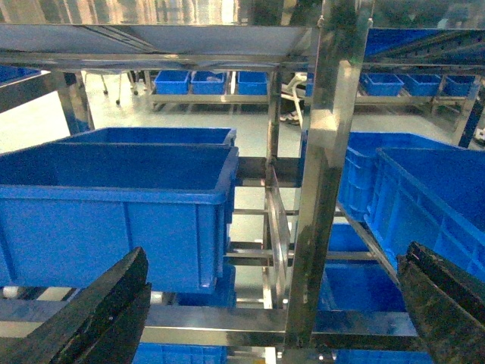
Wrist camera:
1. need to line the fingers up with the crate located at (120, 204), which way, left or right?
left
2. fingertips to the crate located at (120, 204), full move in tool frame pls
left: 0.181 m, down: 0.158 m, forward: 0.272 m
